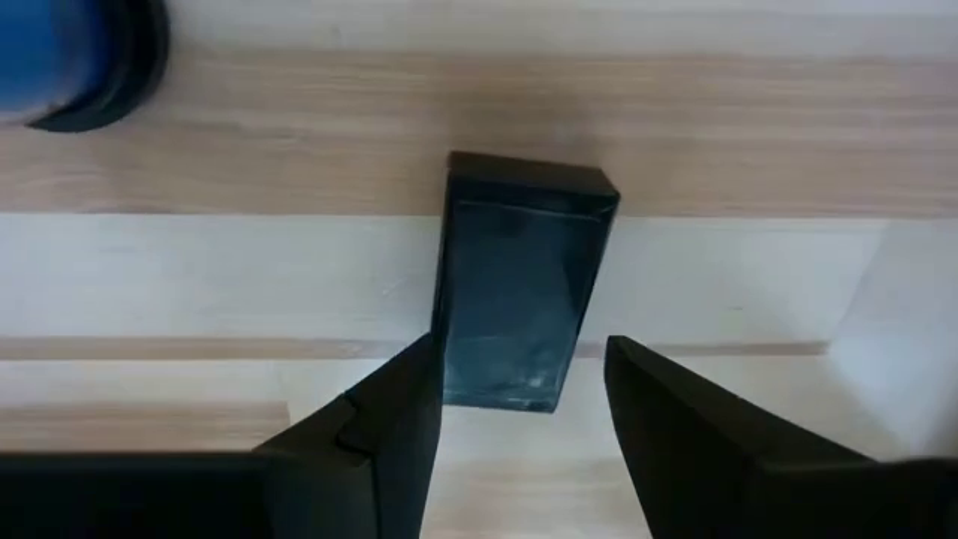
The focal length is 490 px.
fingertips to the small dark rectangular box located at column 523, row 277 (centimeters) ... 1.8
